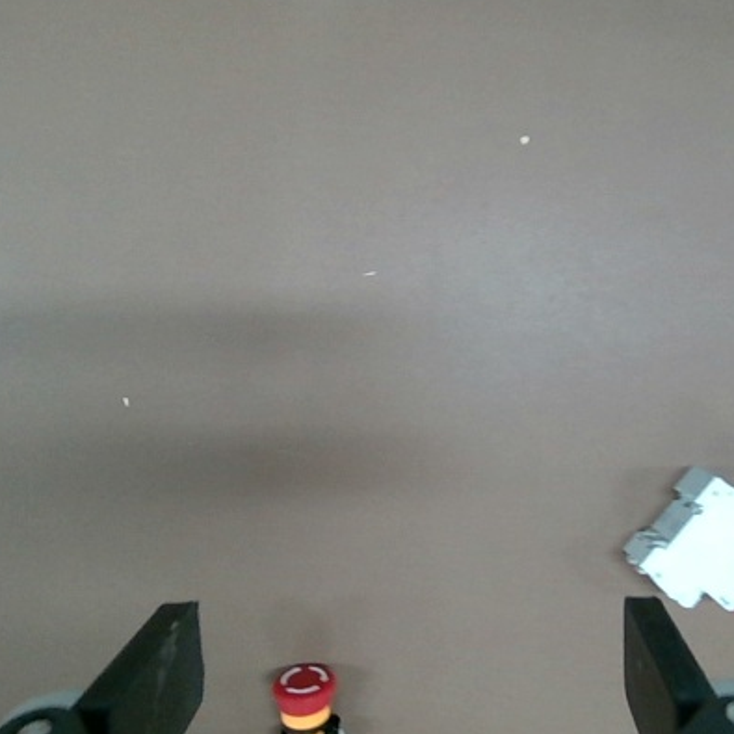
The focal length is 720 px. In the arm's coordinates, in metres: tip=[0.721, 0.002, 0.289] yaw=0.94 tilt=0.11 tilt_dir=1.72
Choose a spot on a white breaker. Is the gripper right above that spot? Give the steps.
White breaker: pixel (705, 543)
Going straight down, the gripper lands at: (402, 427)
Error right in the picture ≈ 0.183 m
Error up in the picture ≈ -0.073 m
Picture right, in the arm's axes = (cos(yaw), sin(yaw)) = (cos(0.94), sin(0.94)) = (0.590, 0.808)
Picture up, in the arm's axes = (-sin(yaw), cos(yaw)) = (-0.808, 0.590)
Move = error right × picture right + error up × picture up = 0.183 × (0.590, 0.808) + (-0.073) × (-0.808, 0.590) = (0.167, 0.105) m
Target = tip + move = (0.721, 0.002) + (0.167, 0.105) = (0.888, 0.107) m
Length of the move = √(0.167² + 0.105²) = 0.197 m
Lined up (within 0.02 m)? 0.197 ≥ 0.02, so no
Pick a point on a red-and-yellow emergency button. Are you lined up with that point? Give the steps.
Red-and-yellow emergency button: pixel (305, 710)
Going straight down, the gripper lands at: (402, 427)
Error right in the picture ≈ -0.061 m
Error up in the picture ≈ -0.162 m
Picture right, in the arm's axes = (cos(yaw), sin(yaw)) = (cos(0.94), sin(0.94)) = (0.590, 0.808)
Picture up, in the arm's axes = (-sin(yaw), cos(yaw)) = (-0.808, 0.590)
Move = error right × picture right + error up × picture up = -0.061 × (0.590, 0.808) + (-0.162) × (-0.808, 0.590) = (0.095, -0.145) m
Target = tip + move = (0.721, 0.002) + (0.095, -0.145) = (0.816, -0.143) m
Length of the move = √(0.095² + (-0.145)²) = 0.173 m
Lined up (within 0.02 m)? 0.173 ≥ 0.02, so no
